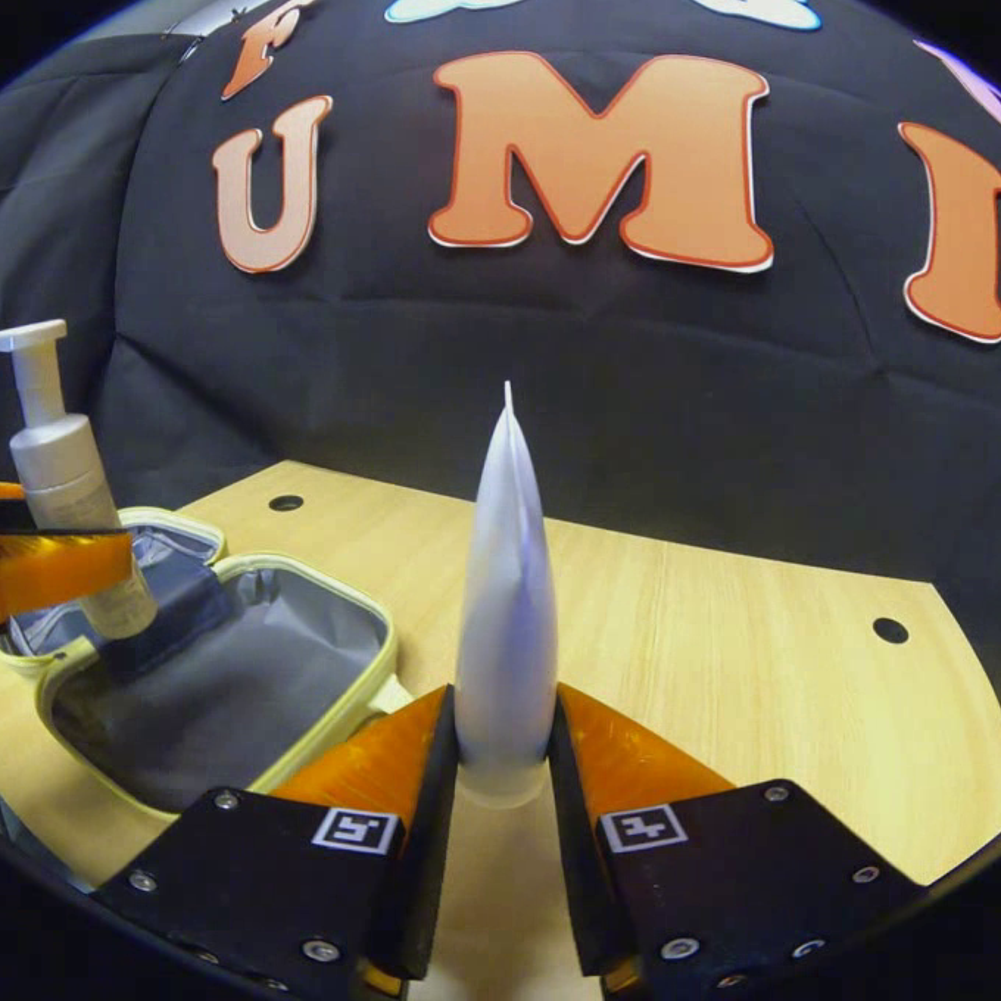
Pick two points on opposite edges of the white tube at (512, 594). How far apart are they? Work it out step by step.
Real span ≈ 2.0 cm
Endpoints: (466, 590), (555, 599)
Span in pixels = √((555 − 466)² + (599 − 590)²) = 89 px
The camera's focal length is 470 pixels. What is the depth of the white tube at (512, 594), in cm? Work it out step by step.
Distance = focal length × real span / span in pixels = 470 × 2.0 / 89 = 10.6 cm
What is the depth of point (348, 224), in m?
0.49
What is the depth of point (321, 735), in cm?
26.0
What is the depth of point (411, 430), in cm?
63.0
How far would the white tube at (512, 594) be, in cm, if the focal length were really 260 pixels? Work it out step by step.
Distance = focal length × real span / span in pixels = 260 × 2.0 / 89 = 5.8 cm
